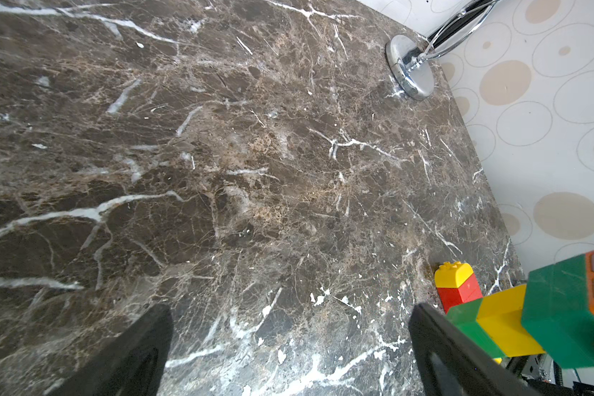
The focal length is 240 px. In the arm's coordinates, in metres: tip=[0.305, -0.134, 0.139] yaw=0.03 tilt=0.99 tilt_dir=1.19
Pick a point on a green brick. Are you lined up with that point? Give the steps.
Green brick: at (559, 312)
Spot straight below the gripper: (206, 304)
Offset right in the picture ≈ 0.178 m
Offset up in the picture ≈ -0.003 m
Picture right, in the arm's axes = (cos(yaw), sin(yaw)) = (cos(0.03), sin(0.03)) = (1.000, 0.030)
Picture up, in the arm's axes = (-sin(yaw), cos(yaw)) = (-0.030, 1.000)
Move = offset right × picture right + offset up × picture up = 0.178 × (1.000, 0.030) + (-0.003) × (-0.030, 1.000) = (0.178, 0.002) m
Target = tip + move = (0.305, -0.134) + (0.178, 0.002) = (0.483, -0.132) m
Distance to move = √(0.178² + 0.002²) = 0.178 m
Lined up (within 0.02 m)? 0.178 ≥ 0.02, so no
